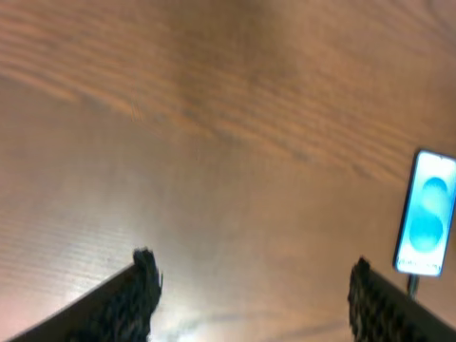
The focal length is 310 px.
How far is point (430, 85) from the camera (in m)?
0.41
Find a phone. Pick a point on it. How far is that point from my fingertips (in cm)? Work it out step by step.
Where the fingertips would meet: at (252, 280), depth ≈ 9.5 cm
Phone: at (420, 250), depth ≈ 40.4 cm
Forward = object depth − fingertip depth = 40.4 − 9.5 = 30.9 cm
Right of the fingertips ≈ 21.8 cm
Down from the fingertips ≈ 7.0 cm
Total distance = √(forward² + right² + down²) = √(30.9² + 21.8² + 7.0²) = 38.5 cm
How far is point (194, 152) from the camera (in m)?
0.32
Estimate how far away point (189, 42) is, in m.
0.31
